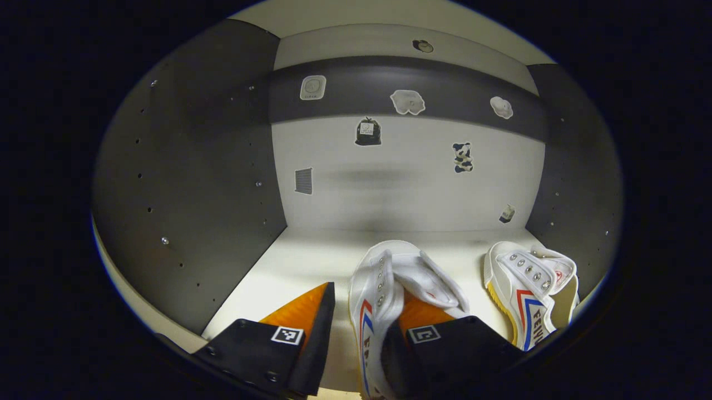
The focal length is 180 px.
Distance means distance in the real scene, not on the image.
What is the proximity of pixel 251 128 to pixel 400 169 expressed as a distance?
0.215 m

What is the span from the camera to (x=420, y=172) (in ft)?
0.780

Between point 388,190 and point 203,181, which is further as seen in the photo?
point 388,190

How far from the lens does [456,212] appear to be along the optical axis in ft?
0.872

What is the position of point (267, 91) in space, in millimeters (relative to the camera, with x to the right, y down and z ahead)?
(-131, -190, 192)

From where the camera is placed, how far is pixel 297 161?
24.6cm

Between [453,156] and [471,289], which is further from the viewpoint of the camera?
[453,156]

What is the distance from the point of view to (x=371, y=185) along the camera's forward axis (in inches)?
10.08

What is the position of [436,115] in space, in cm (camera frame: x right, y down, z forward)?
(10.8, -13.3, 19.2)

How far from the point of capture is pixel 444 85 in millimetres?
166

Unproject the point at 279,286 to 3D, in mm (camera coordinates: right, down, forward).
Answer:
(-91, 113, 178)

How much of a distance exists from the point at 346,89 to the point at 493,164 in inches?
9.83

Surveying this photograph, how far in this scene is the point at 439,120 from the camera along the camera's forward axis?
0.195 metres

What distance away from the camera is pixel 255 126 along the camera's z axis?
19.6cm

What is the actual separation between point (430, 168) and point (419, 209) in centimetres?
7.8

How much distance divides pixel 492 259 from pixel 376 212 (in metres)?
0.191

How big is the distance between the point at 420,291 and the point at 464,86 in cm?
28.0

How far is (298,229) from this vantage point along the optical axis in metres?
0.310

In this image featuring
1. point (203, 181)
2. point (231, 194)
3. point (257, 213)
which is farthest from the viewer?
point (257, 213)

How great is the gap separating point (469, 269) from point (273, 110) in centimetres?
37.8

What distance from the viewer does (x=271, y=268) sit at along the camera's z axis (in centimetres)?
20.8

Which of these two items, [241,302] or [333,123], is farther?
[333,123]

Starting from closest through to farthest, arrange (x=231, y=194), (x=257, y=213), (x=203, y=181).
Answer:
(x=203, y=181) → (x=231, y=194) → (x=257, y=213)
